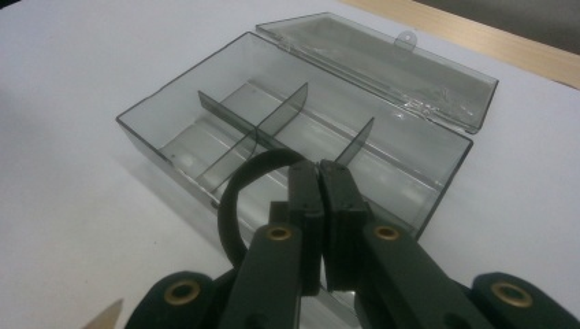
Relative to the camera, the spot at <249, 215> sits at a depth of 19 centimeters.
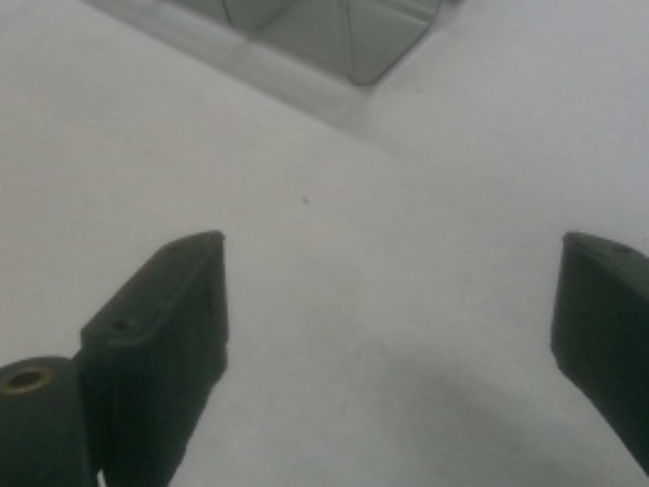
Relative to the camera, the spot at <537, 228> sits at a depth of 16 centimeters.
